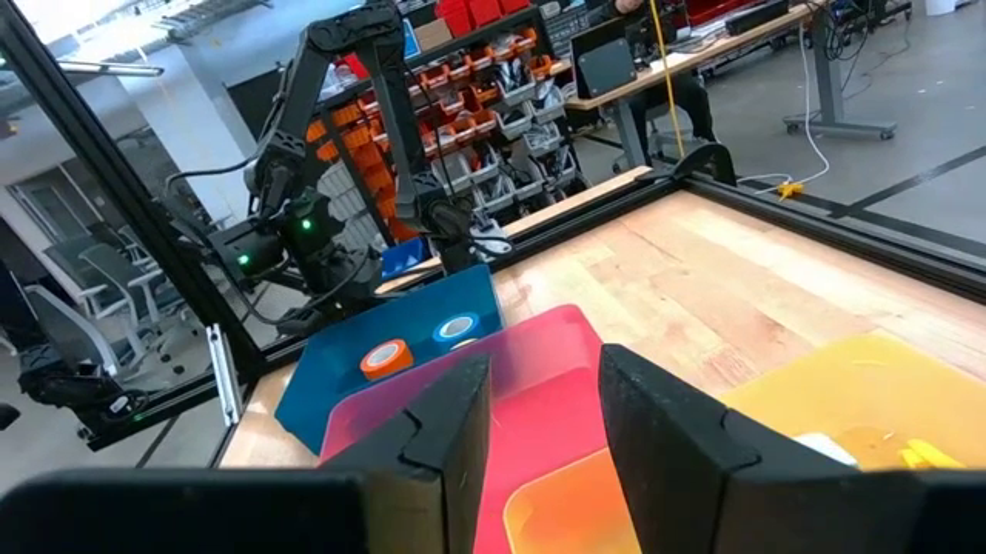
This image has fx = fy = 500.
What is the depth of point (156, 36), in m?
4.297
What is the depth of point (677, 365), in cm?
44.3
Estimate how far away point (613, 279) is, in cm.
62.2
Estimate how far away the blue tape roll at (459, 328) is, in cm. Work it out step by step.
Real span ≈ 5.9 cm
Edges: (433, 339), (479, 322)
Apparent span = √((479 − 433)² + (339 − 322)²) = 49 px
Depth = focal length × real span ÷ apparent span = 500 × 5.9 ÷ 49 = 60.2 cm
